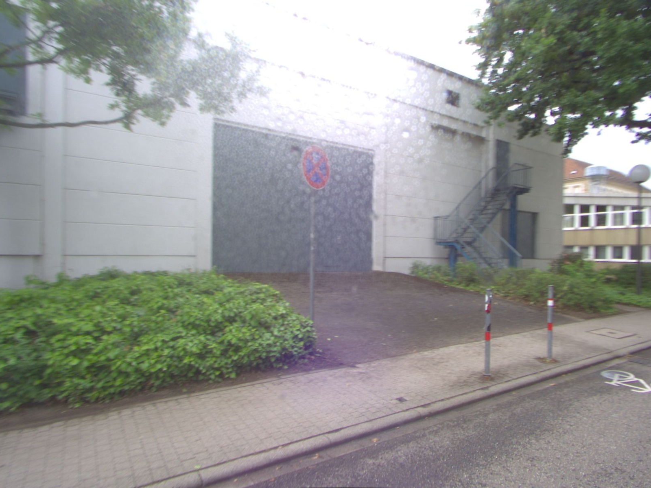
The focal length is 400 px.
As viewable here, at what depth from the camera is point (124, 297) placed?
5412 mm

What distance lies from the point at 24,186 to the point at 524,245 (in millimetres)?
19497

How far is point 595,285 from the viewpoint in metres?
9.93

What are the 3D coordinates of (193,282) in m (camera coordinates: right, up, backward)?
(-2.36, -0.68, -7.28)

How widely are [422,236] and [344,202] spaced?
3.92 metres

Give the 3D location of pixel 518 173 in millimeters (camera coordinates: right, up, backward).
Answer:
(9257, 3272, -18867)

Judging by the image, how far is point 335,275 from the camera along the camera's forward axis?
12181mm

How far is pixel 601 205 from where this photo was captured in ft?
102

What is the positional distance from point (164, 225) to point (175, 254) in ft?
2.59

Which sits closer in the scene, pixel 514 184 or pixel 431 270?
pixel 431 270

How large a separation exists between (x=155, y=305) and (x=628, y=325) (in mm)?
9132

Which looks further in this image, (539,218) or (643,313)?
(539,218)

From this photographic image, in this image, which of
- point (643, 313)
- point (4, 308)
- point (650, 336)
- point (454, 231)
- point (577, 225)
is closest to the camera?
point (4, 308)

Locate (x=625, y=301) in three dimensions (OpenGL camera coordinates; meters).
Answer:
(8.40, -1.56, -10.82)

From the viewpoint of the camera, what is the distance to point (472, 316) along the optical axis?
325 inches

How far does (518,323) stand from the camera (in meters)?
7.82

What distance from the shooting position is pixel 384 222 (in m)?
14.7

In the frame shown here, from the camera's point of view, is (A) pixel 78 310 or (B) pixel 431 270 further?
(B) pixel 431 270

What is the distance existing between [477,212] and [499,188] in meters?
1.42

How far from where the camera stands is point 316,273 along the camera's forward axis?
12.1 m

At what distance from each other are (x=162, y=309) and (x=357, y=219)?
988 cm

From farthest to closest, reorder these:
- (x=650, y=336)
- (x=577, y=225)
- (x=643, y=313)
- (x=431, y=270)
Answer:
(x=577, y=225) > (x=431, y=270) > (x=643, y=313) > (x=650, y=336)

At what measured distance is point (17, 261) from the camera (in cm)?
913
